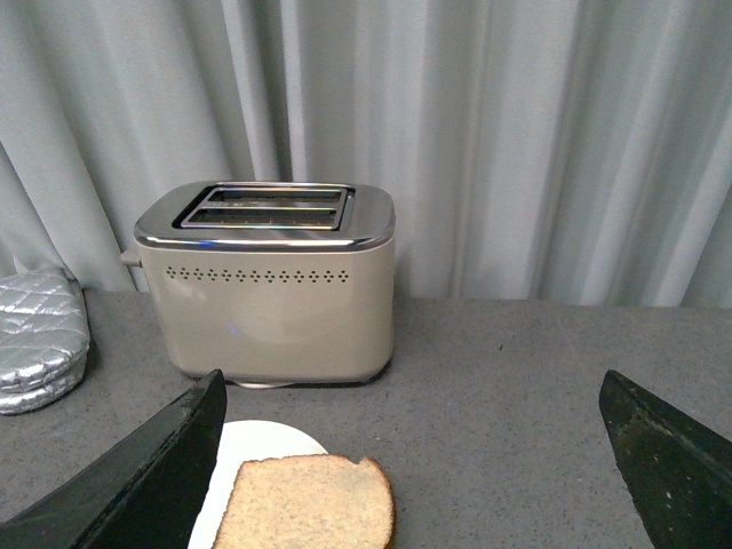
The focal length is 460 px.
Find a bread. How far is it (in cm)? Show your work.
Pixel: (303, 502)
Edge pixels: (229, 502), (392, 502)
Apparent span = 392 - 229 = 163 px
Actual span ≈ 13.3 cm
Depth = focal length · actual span / apparent span = 460 · 13.3 / 163 = 37.5 cm
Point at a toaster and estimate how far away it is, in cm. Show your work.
Pixel: (270, 275)
Edge pixels: (149, 284), (392, 284)
Apparent span = 392 - 149 = 243 px
Actual span ≈ 23.6 cm
Depth = focal length · actual span / apparent span = 460 · 23.6 / 243 = 44.7 cm
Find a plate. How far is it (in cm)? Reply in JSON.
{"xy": [253, 439], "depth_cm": 42.8}
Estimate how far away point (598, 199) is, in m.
0.595
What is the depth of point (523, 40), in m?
0.502
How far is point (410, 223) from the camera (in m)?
0.611
